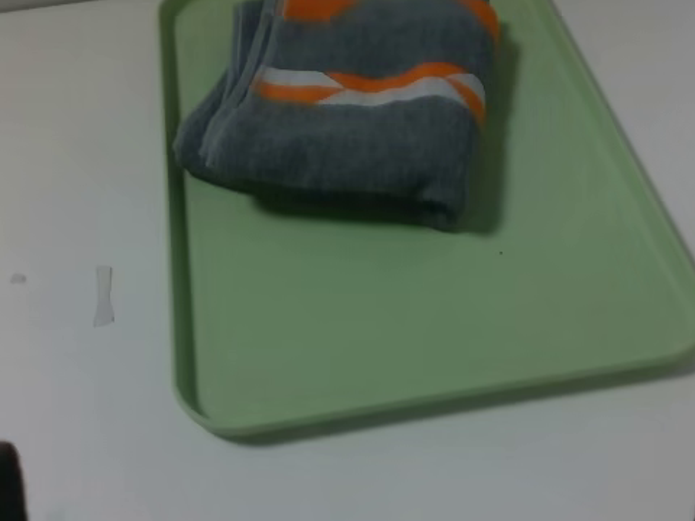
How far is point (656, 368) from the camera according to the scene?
16.99 inches

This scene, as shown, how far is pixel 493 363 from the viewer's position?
43.4 cm

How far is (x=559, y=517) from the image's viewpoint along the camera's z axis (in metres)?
0.385

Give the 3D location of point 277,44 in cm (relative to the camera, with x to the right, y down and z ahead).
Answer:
(-4.1, -12.7, 52.0)

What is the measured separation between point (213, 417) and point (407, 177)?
0.160 meters

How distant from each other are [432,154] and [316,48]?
0.105 m

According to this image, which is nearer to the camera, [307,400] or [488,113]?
[307,400]

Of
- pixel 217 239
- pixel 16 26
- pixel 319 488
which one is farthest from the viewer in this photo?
pixel 16 26

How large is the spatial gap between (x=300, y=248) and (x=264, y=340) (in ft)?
0.207

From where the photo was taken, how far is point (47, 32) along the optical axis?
61.6cm

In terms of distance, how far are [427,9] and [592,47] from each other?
12.5 centimetres

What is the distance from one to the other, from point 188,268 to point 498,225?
0.172 metres

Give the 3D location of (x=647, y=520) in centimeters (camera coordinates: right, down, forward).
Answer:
(12.9, 11.2, 38.4)

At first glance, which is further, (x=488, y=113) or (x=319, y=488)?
(x=488, y=113)

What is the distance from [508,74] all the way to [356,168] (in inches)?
6.22

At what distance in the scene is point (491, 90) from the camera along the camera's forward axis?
0.562 m

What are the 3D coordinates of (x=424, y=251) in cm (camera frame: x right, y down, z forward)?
(4.2, -0.5, 48.1)

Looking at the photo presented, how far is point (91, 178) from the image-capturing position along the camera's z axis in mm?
525

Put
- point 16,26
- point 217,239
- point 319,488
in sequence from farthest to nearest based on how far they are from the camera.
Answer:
point 16,26, point 217,239, point 319,488

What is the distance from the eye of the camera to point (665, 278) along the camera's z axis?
46.4cm

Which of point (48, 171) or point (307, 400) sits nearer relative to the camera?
point (307, 400)

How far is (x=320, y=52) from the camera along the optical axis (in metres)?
0.518

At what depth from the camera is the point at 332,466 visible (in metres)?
0.403
